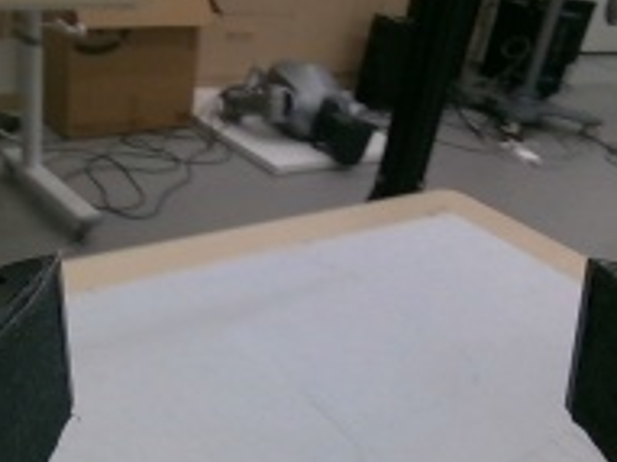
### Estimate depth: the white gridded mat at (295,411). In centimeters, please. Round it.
42 centimeters

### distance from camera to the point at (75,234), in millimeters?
1831 millimeters

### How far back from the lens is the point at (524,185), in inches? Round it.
113 inches

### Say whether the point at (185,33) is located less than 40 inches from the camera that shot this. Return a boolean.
false

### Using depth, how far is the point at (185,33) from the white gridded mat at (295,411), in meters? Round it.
2.29 meters

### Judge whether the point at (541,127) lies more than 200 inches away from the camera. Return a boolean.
false

